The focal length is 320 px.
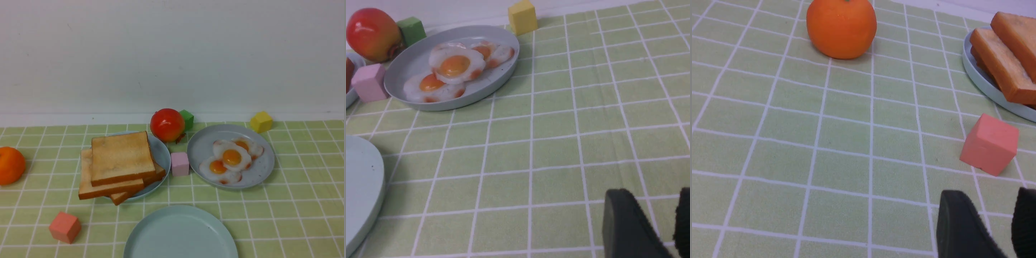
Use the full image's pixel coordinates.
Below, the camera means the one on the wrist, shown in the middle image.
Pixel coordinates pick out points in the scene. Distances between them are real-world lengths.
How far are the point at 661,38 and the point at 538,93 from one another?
17.7 centimetres

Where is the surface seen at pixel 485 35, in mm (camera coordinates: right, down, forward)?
(-49, -143, 499)

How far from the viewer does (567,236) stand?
0.815ft

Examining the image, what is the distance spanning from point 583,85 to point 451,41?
24.2 centimetres

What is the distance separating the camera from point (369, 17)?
0.47 meters

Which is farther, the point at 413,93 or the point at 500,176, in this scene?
the point at 413,93

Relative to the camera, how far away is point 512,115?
14.41 inches

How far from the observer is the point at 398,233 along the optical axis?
28.2 cm

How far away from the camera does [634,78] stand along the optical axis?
370 mm

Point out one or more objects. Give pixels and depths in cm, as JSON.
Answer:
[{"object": "eggs", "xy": [455, 66], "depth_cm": 42.8}]

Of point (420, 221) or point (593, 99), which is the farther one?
point (593, 99)

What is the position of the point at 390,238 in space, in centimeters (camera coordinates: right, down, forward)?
(-10.9, 9.4, 28.0)

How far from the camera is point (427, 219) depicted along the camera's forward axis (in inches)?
11.29

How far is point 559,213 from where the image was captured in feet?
0.87

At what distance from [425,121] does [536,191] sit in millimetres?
176

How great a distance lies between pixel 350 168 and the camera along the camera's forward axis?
0.35 m
